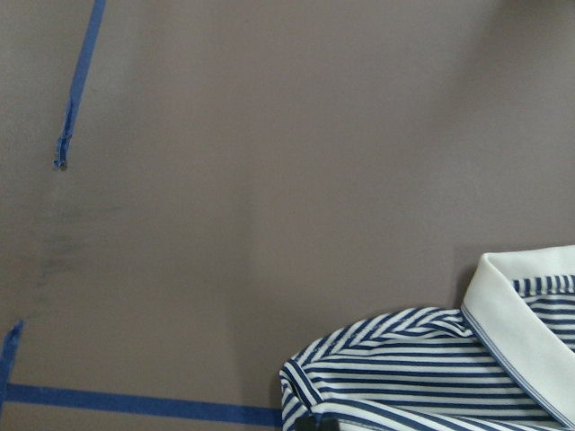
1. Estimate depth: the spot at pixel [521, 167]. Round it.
12 inches
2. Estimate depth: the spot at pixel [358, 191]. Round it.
12 inches
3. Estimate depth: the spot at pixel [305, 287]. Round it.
11 inches
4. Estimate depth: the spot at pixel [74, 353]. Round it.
10 inches
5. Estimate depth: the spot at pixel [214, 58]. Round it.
13 inches
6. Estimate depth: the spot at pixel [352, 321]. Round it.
11 inches
